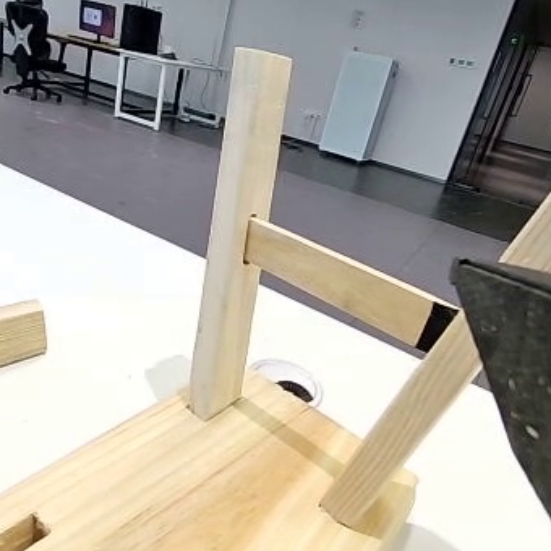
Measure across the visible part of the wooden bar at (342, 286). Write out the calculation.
Physical span ~ 2.6 cm
Edges: (334, 305), (355, 261)
Apparent span = sqrt((355 - 334)**2 + (305 - 261)**2) = 49 px
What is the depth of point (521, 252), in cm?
19.8
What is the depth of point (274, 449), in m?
0.29
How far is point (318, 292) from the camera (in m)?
0.26
